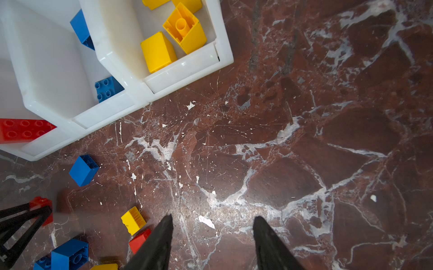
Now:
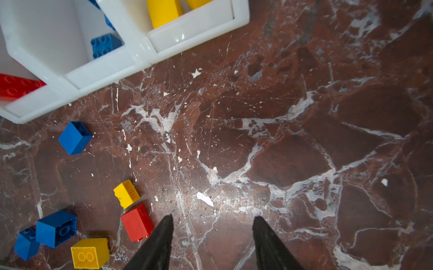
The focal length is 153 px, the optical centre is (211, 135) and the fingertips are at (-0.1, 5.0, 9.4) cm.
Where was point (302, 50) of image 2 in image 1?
[284, 80]
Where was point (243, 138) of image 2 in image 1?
[238, 163]
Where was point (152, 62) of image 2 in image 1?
[150, 101]
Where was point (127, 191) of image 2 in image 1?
[133, 217]
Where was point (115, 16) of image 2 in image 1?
[114, 69]
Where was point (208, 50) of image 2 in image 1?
[199, 84]
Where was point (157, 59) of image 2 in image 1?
[155, 99]
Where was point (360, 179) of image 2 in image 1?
[350, 196]
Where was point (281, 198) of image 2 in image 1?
[277, 217]
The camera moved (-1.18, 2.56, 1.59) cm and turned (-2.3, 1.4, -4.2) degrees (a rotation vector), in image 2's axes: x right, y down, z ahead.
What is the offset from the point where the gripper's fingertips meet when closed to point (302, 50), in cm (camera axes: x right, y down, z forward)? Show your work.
In image 1: (284, 80)
Lens distortion: small
Without the rotation = (284, 80) rotated by (2.3, -1.4, 4.2) degrees = (285, 79)
Disparity in y = 79 - 50 = 29 px
Pixels from centre = 79 - 135 = -56 px
Depth = (focal length · move down - pixels from centre · move ahead) / disparity = (153 · 2.56 - (-56) · 1.59) / 29 = (391.68 - (-89.04)) / 29 = 480.72 / 29 = 16.6 cm
Right of the camera ≈ 9.9 cm
Down from the camera ≈ -8.8 cm
From the fingertips = (right, down, depth) - fingertips = (9.9, -8.8, 16.6) - (-0.1, 5.0, 9.4) = (10.0, -13.8, 7.2) cm
Would closing now pinch that exact spot? no
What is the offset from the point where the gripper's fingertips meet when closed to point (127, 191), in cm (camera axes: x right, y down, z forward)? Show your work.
In image 1: (133, 217)
Lens distortion: small, but non-square pixels can throw off triangulation
Depth ≈ 22.0 cm
Right of the camera ≈ -12.0 cm
Down from the camera ≈ 7.5 cm
From the fingertips = (right, down, depth) - fingertips = (-12.0, 7.5, 22.0) - (-0.1, 5.0, 9.4) = (-11.9, 2.5, 12.6) cm
Would closing now pinch that exact spot? no
